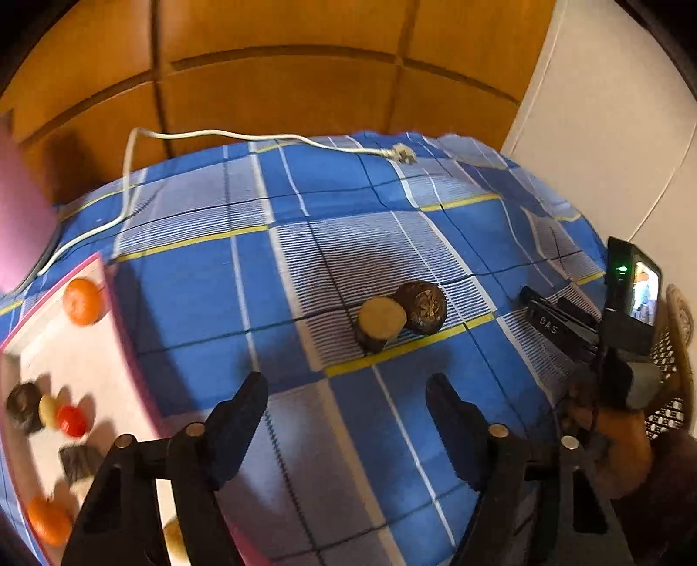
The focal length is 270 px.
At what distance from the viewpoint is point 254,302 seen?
0.199 meters

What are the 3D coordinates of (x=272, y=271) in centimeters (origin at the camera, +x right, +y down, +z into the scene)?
(-6.2, -2.7, 21.7)

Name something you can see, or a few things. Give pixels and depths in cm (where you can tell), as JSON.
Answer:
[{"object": "pink-rimmed white tray", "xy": [87, 370]}, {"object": "plug", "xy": [403, 153], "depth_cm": 34.3}, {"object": "red fruit", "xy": [71, 420]}]

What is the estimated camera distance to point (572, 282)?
26.2 cm

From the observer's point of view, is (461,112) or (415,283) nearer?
(415,283)

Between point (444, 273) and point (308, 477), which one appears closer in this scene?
point (308, 477)

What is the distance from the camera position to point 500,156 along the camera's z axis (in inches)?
18.18

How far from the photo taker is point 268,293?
0.671ft

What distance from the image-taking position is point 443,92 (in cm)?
37.8

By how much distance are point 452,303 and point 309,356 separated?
0.133 meters

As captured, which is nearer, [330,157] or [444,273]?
[444,273]

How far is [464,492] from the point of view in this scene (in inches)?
5.24

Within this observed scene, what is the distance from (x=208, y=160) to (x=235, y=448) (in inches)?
14.53

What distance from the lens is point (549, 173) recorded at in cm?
45.6

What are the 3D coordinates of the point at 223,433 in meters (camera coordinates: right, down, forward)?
(-0.038, 0.041, 0.070)

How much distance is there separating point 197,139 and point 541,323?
0.492 meters

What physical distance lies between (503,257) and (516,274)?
1.05 inches

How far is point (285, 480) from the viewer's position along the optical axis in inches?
5.11
